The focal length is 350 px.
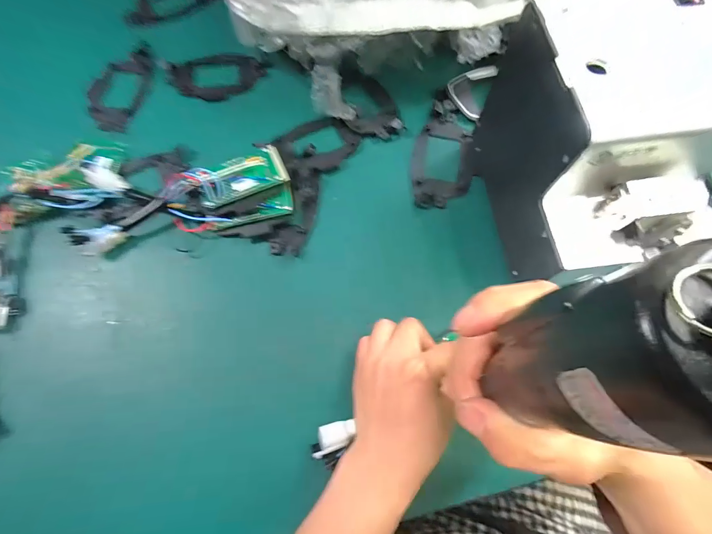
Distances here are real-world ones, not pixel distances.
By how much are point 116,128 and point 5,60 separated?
0.355 metres

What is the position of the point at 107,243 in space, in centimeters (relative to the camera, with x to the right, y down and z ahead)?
(-23.1, -2.2, 32.2)

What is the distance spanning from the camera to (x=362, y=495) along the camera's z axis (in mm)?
220

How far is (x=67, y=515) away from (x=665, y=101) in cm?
59.9

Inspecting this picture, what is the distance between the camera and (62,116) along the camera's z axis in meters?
0.590

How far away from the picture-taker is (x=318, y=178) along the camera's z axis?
0.355 meters

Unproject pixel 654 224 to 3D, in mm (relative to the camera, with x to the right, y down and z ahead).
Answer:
(204, -30, 238)

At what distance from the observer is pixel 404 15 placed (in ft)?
1.068

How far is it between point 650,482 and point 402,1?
0.397 meters

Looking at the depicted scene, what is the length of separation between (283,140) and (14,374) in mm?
311

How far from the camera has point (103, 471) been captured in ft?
1.153

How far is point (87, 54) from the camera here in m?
0.637

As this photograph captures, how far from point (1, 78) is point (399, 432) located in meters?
0.744

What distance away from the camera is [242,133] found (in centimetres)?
39.2

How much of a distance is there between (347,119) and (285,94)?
9.0 centimetres

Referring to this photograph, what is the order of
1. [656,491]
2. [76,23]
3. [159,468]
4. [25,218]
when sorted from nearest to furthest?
[656,491]
[25,218]
[159,468]
[76,23]

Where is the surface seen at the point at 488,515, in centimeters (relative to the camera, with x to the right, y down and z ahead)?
(14.9, 28.0, 39.2)

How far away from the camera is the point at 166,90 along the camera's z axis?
0.402 metres

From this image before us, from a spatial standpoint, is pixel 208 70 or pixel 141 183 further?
pixel 208 70

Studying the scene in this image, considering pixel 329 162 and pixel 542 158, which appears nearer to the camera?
pixel 542 158

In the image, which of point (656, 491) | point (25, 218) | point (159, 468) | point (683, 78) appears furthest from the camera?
point (159, 468)

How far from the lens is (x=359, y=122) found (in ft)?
1.241
